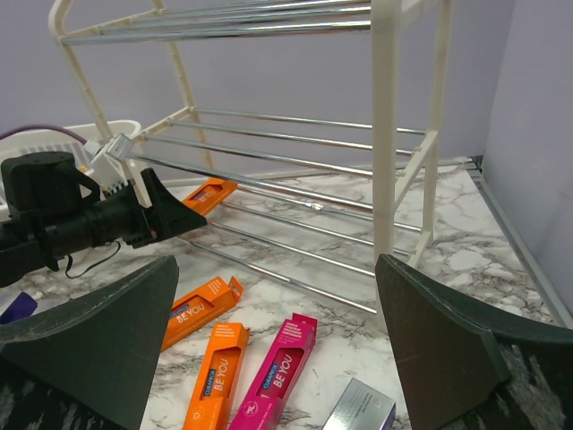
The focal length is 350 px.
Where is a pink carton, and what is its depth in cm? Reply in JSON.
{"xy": [261, 408], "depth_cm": 36.0}
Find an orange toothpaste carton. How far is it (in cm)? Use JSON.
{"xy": [216, 190], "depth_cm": 68.0}
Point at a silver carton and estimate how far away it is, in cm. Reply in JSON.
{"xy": [363, 408], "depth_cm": 33.8}
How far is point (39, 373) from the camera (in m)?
0.07
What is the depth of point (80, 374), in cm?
8.2
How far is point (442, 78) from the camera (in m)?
0.40
